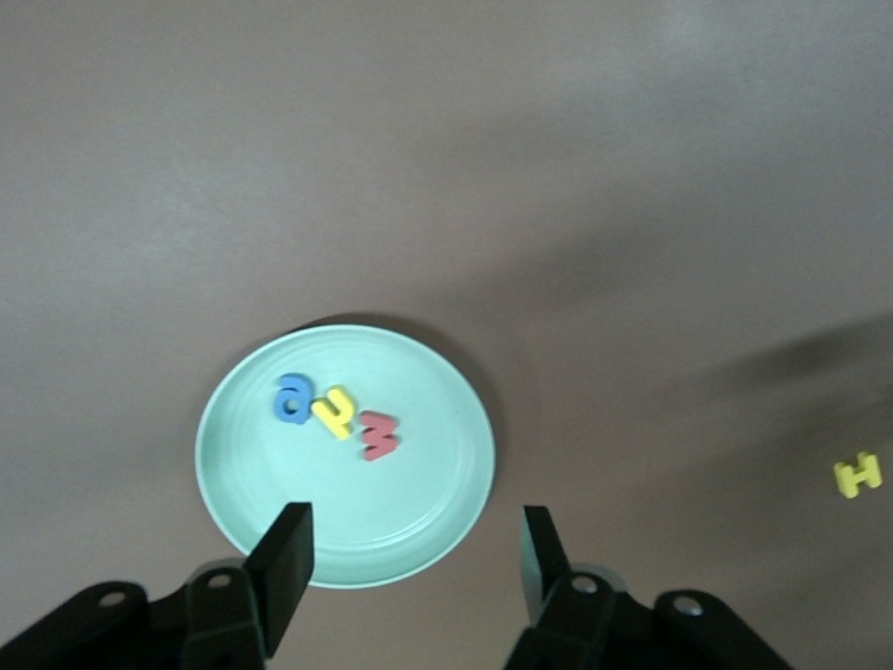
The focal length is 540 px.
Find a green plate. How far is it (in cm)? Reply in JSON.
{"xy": [392, 512], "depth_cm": 40.0}
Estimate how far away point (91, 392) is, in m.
0.362
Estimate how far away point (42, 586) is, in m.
0.398
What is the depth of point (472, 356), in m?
0.380
